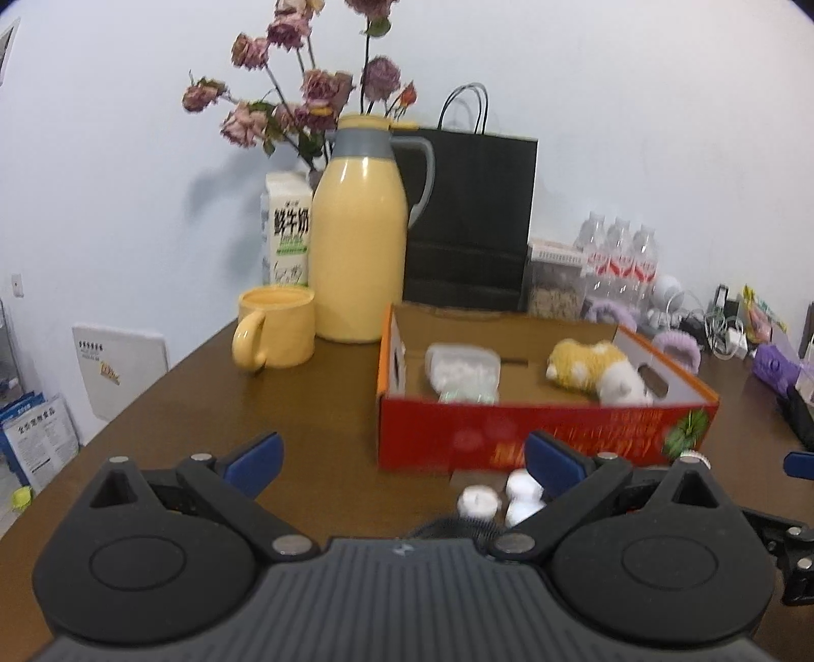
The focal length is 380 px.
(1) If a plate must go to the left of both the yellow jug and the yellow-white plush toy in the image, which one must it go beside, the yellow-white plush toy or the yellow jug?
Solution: the yellow jug
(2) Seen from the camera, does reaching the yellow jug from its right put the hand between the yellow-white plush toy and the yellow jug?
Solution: yes
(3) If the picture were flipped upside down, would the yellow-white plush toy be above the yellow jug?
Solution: yes
